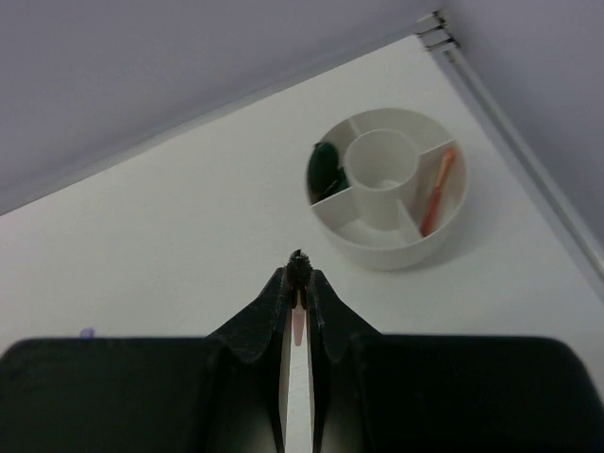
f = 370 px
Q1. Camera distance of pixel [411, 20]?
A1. 53.4 cm

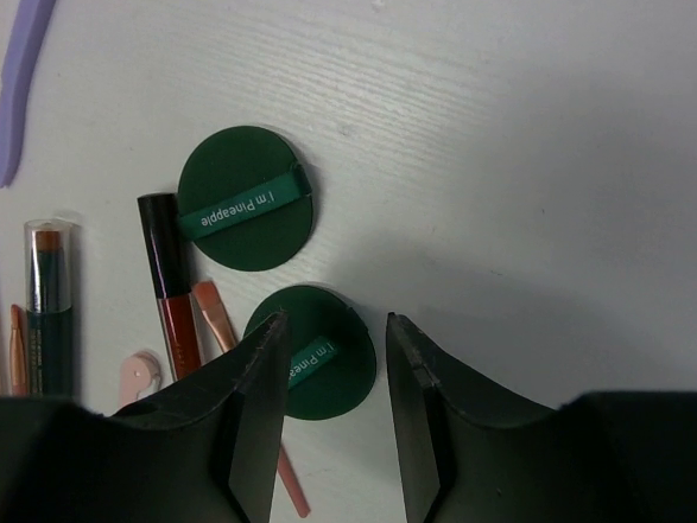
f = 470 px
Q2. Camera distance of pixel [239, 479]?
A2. 7.9 cm

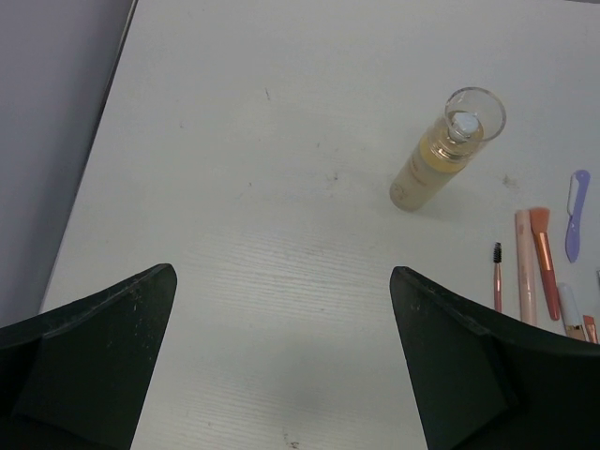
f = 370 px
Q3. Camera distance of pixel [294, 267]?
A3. 38.6 cm

